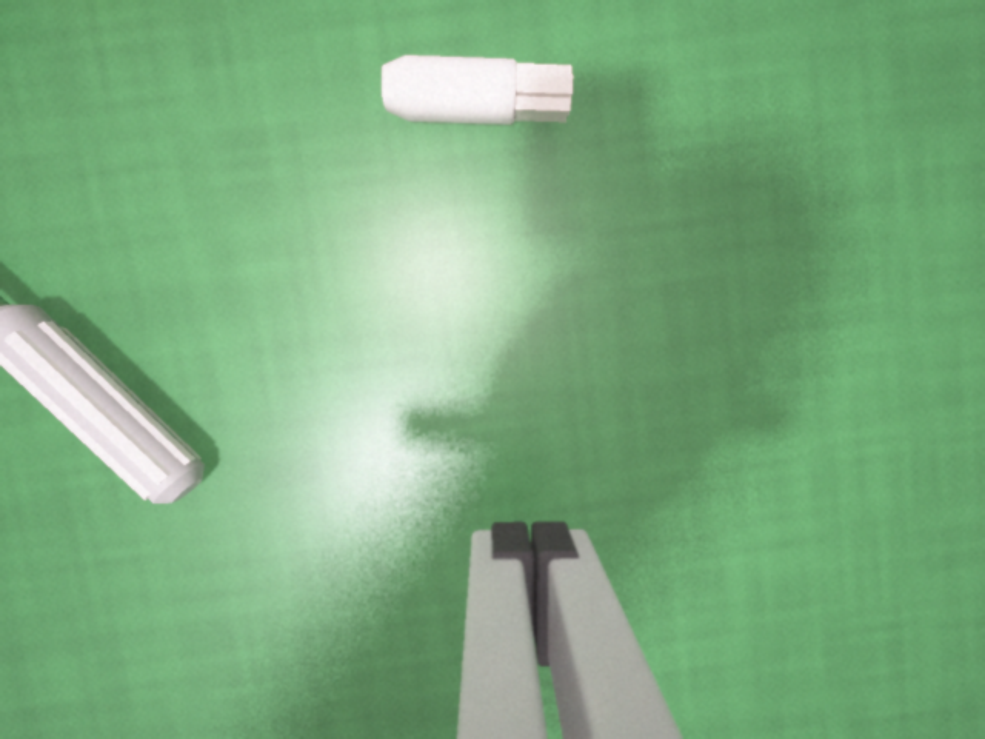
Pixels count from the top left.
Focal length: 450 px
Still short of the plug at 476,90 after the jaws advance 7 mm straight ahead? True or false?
True

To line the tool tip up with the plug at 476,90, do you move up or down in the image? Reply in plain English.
To aim directly at the plug at 476,90, the end effector must shift, in its own camera frame, up.

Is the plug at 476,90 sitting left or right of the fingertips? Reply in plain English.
Relative to the gripper, the plug at 476,90 is on the left.

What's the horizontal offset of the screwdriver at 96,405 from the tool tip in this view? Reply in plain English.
The left-right offset of the screwdriver at 96,405 with respect to the end effector is 114 mm left.

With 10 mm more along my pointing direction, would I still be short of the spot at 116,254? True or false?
True

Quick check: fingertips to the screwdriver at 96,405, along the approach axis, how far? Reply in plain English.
The remaining forward travel before the fingers are even with the screwdriver at 96,405 is 12 mm.

